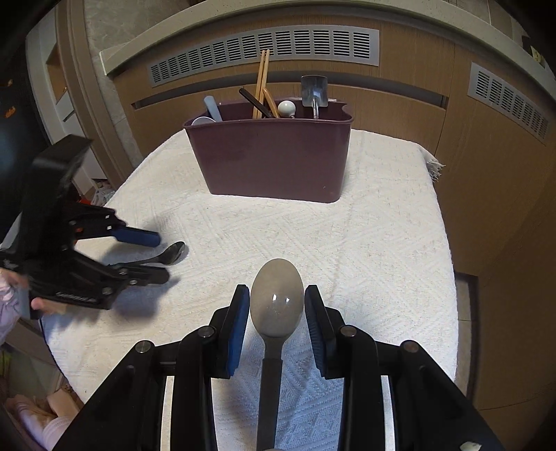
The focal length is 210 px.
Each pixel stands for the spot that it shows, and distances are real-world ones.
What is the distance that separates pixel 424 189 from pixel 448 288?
0.523ft

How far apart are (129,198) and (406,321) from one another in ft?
1.42

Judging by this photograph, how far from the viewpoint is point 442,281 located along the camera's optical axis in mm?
167

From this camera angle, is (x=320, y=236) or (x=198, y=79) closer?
(x=320, y=236)

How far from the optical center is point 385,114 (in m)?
0.34

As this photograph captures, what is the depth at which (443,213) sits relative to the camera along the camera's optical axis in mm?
446

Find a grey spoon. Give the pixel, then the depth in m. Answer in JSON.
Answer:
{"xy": [276, 298], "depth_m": 0.132}

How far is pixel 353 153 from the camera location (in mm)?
324

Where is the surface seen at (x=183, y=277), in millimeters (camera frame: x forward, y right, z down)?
(205, -97, 43)

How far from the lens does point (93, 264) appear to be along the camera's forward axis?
124mm

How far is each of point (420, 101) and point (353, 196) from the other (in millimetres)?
286

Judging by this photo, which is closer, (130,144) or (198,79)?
(198,79)

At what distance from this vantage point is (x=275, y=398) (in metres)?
0.10

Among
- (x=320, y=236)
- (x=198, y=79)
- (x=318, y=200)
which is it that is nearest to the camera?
(x=320, y=236)

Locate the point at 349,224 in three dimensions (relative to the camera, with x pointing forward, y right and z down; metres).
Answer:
(0.228, 0.080, -0.012)

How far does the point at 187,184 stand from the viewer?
0.31 m

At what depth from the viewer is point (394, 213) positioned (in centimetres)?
23.1

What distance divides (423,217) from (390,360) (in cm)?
22.2
